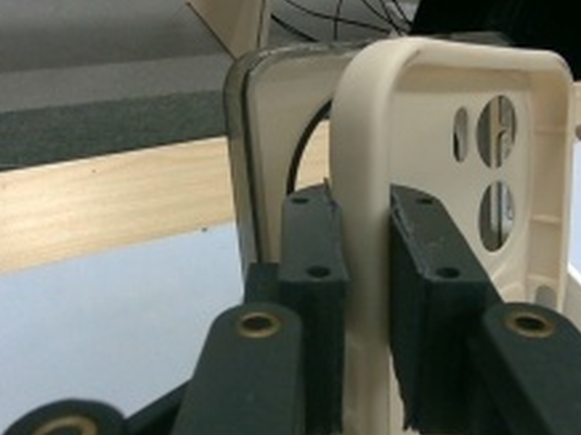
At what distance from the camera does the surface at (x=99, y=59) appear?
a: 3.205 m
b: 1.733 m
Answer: b
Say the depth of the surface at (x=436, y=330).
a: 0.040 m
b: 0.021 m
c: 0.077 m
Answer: c
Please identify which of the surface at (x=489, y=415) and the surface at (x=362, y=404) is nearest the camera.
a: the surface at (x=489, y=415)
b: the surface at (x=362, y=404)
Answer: a
